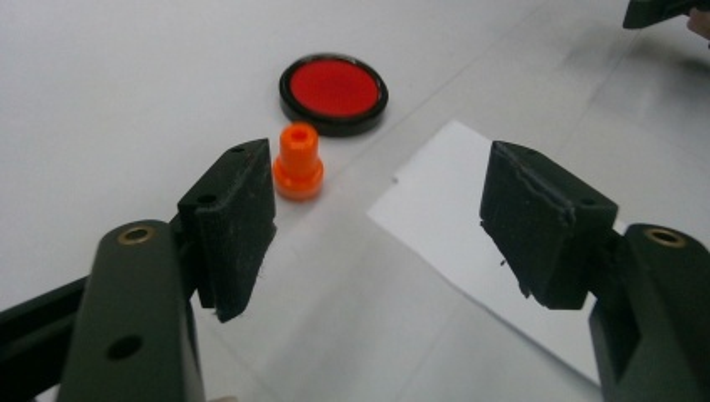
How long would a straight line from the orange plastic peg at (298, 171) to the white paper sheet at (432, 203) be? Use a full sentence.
Taking depth into account, the orange plastic peg at (298, 171) and the white paper sheet at (432, 203) are 7.6 cm apart.

